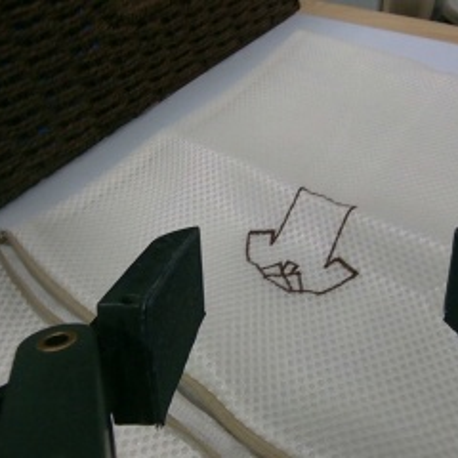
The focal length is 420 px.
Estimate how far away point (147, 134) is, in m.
0.298
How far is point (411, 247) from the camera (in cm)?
20.3
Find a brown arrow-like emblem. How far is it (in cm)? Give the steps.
Pixel: (300, 252)
Endpoints: (269, 281), (354, 209)
Size in pixels = √((354 - 269)² + (281 - 209)²) = 111 px
Physical size ≈ 5.9 cm
Depth = focal length × physical size / size in pixels = 420 × 5.9 / 111 = 22.3 cm
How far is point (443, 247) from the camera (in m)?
0.201
